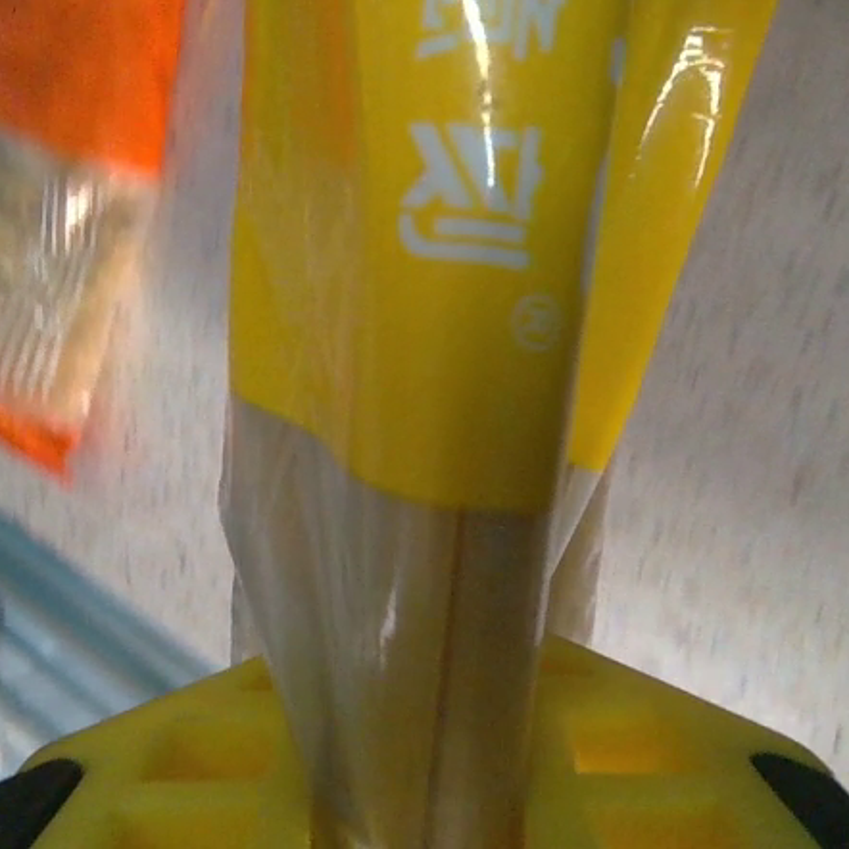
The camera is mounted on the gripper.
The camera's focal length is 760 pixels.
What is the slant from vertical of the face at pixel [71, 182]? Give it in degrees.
Approximately 67 deg

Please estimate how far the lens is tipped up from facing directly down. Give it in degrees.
Approximately 23 deg

